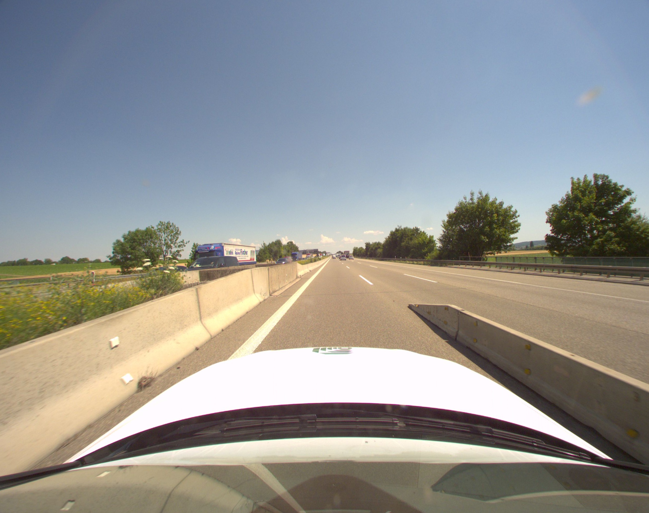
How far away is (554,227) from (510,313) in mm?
26011

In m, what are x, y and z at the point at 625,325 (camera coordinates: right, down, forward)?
(6.12, 1.43, 5.02)

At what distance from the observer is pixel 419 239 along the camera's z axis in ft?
159

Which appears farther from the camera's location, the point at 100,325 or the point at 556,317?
the point at 556,317

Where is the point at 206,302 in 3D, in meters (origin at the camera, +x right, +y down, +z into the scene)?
(-2.46, 0.93, 4.88)

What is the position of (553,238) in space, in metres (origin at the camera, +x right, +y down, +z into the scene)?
(23.31, -1.69, 25.17)

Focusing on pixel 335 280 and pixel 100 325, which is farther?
pixel 335 280

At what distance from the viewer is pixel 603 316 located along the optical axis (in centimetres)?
573

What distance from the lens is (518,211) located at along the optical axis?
28345mm

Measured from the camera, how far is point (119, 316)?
2901 mm

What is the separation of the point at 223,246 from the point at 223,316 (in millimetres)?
29220

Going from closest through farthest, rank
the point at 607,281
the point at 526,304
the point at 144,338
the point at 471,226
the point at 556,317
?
1. the point at 144,338
2. the point at 556,317
3. the point at 526,304
4. the point at 607,281
5. the point at 471,226

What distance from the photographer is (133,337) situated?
302cm

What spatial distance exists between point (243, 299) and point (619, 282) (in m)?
16.6

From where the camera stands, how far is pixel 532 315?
596cm

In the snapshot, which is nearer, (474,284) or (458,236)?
(474,284)

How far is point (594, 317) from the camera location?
574 centimetres

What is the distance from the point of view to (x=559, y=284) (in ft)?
38.1

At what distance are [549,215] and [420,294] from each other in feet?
89.3

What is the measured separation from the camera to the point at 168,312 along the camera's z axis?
3.68 m

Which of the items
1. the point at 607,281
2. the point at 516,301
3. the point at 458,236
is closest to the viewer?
the point at 516,301

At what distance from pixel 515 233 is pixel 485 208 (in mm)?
4834

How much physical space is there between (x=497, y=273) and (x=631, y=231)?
13419 millimetres
